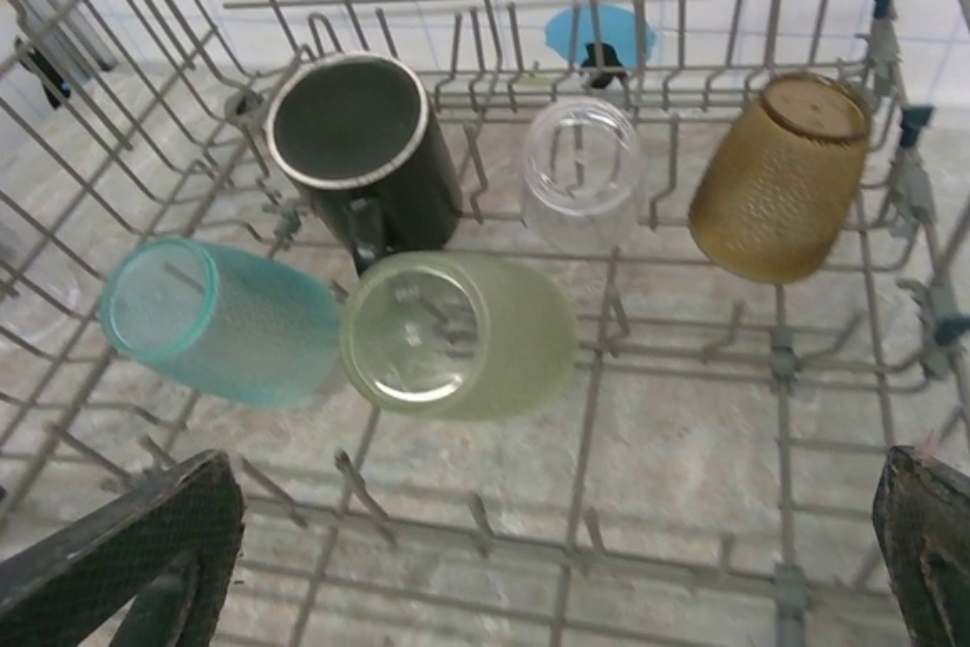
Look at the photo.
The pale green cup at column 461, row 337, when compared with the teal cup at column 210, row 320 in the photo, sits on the right.
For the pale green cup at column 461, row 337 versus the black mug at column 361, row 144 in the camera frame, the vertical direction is down.
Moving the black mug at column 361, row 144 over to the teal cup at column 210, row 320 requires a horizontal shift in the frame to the left.
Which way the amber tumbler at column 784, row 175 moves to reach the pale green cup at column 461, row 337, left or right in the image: left.
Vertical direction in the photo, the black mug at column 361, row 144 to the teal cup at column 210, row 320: down.
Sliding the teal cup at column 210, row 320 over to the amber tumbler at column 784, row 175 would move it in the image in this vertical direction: up.
